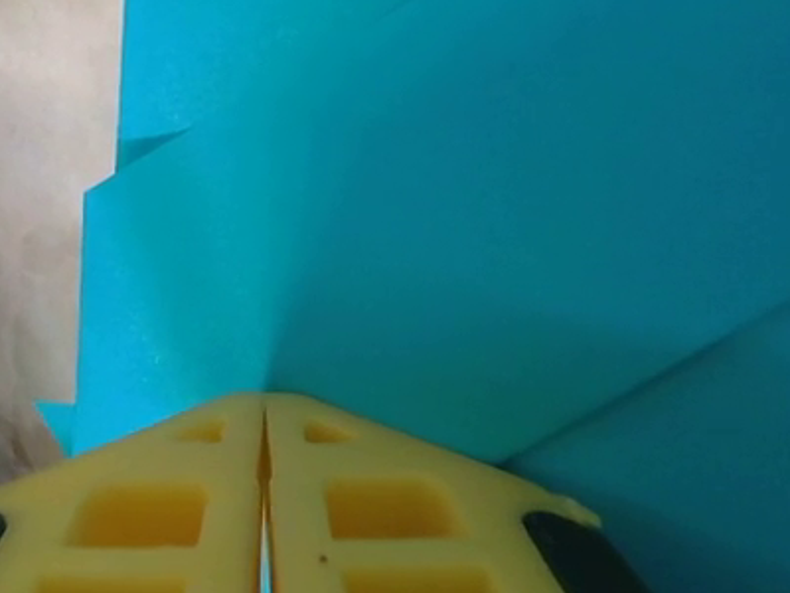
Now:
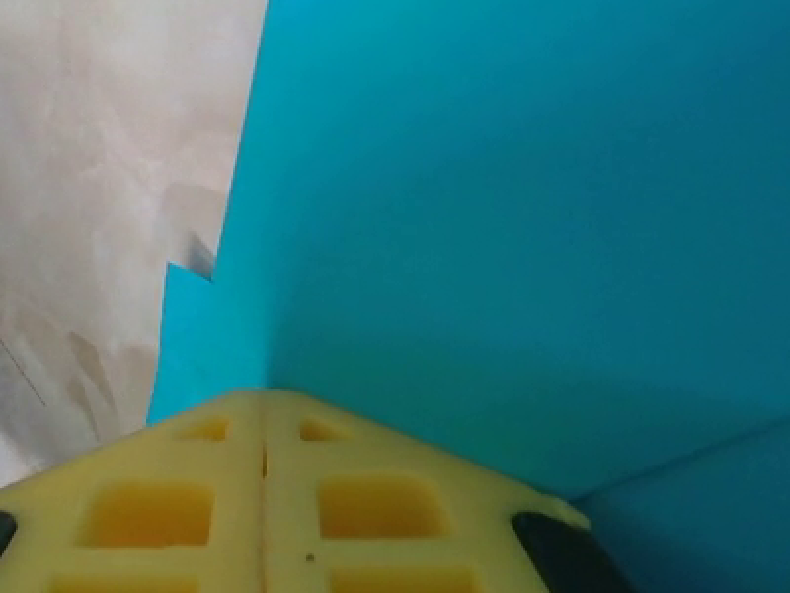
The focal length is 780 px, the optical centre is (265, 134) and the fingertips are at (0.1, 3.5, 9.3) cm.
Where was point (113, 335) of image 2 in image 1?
[27, 415]
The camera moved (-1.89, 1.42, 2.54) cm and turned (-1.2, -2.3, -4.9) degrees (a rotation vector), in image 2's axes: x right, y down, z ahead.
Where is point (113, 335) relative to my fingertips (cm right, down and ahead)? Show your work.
Match in image 1: (27, 415)
Lens distortion: small
Without the rotation = (27, 415) rotated by (1.2, 2.3, 4.9) degrees = (40, 374)
Parallax in x = 40 − 113 = -73 px
Pixels from centre = 40 − 265 = -225 px
Depth = (focal length × move right − pixels from centre × move ahead) ÷ parallax = (780 × (-1.89) − (-225) × 2.54) ÷ (-73) = (-1474.2 − (-571.5)) ÷ (-73) = -902.7 ÷ (-73) = 12.4 cm
Right of the camera = (x − centre x) × depth ÷ focal length = (113 − 265) × 12.4 ÷ 780 = -2.4 cm
Down from the camera = (y − centre y) × depth ÷ focal length = (335 − 134) × 12.4 ÷ 780 = 3.2 cm
From the fingertips = (right, down, depth) − fingertips = (-2.4, 3.2, 12.4) − (0.1, 3.5, 9.3) = (-2.5, -0.3, 3.1) cm
Is that point where the fingertips would close? no
